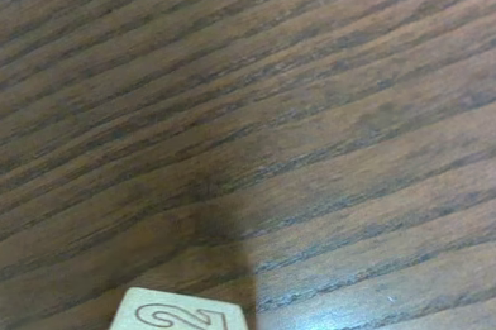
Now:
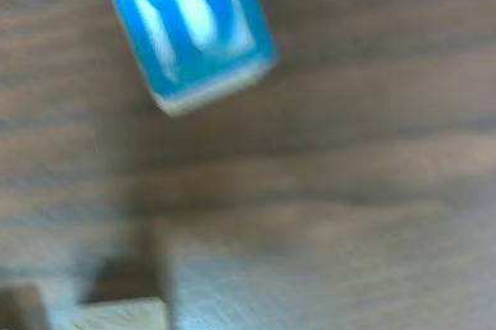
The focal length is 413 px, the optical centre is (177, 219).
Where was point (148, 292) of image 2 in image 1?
out of view
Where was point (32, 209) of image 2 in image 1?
out of view
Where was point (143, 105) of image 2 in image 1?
out of view
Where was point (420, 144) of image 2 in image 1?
out of view
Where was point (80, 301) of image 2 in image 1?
out of view
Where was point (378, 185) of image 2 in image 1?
out of view
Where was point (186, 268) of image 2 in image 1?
out of view
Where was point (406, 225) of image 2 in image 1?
out of view
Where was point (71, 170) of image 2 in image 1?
out of view
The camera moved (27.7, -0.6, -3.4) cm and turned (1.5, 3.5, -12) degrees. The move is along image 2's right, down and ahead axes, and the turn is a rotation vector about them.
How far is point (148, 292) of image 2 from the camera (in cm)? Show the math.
In image 1: out of view, so can't triangulate
Estimated depth ≈ 13.5 cm
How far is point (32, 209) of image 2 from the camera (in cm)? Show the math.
In image 1: out of view, so can't triangulate
Estimated depth ≈ 13.1 cm
